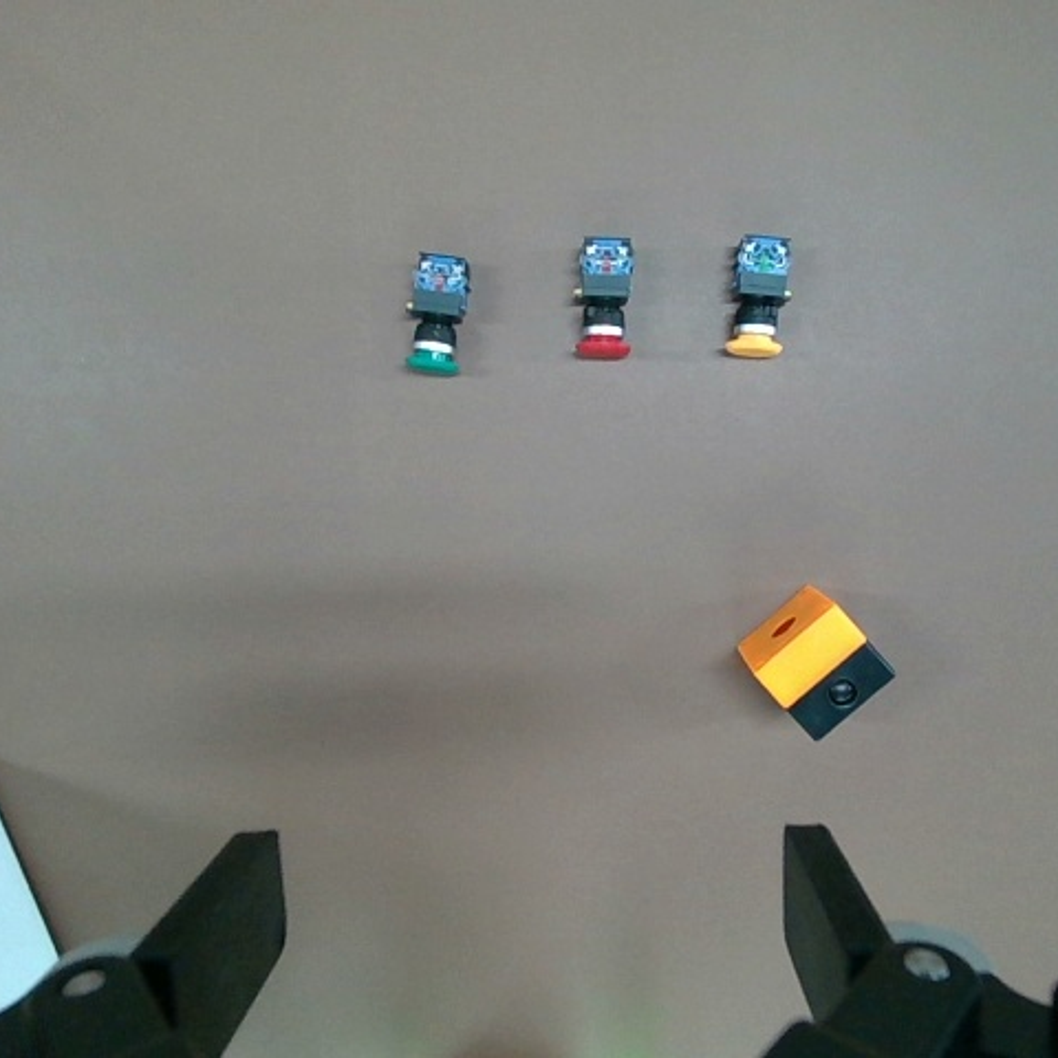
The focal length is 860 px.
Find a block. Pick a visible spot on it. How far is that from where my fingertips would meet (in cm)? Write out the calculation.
Where the fingertips would meet: pixel (533, 843), depth ≈ 16.4 cm
Block: pixel (816, 662), depth ≈ 56.1 cm
Forward = object depth - fingertip depth = 56.1 - 16.4 = 39.7 cm
Right of the fingertips ≈ 16.0 cm
Down from the fingertips ≈ 2.6 cm
Straight-line distance = √(forward² + right² + down²) = √(39.7² + 16.0² + 2.6²) = 42.9 cm
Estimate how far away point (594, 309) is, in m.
0.591
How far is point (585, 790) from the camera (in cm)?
65.3
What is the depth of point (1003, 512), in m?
0.623
